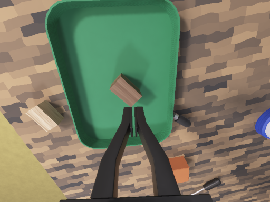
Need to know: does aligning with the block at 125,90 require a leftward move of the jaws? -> yes
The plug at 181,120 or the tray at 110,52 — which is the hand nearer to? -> the tray
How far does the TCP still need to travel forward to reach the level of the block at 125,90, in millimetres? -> approx. 69 millimetres
